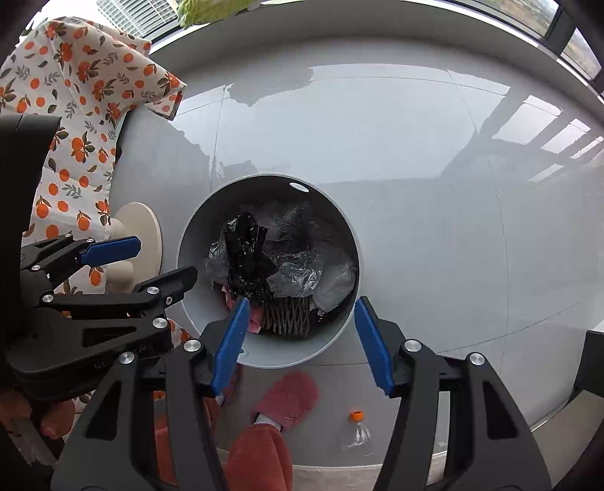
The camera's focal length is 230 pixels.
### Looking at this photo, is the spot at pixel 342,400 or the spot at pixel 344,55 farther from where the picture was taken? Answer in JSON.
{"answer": "spot at pixel 344,55"}

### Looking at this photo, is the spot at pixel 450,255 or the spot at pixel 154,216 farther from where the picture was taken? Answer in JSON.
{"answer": "spot at pixel 154,216"}

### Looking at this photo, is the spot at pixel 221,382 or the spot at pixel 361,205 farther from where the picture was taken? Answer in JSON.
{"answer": "spot at pixel 361,205"}

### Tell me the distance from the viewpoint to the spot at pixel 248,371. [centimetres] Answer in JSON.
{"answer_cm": 50.5}

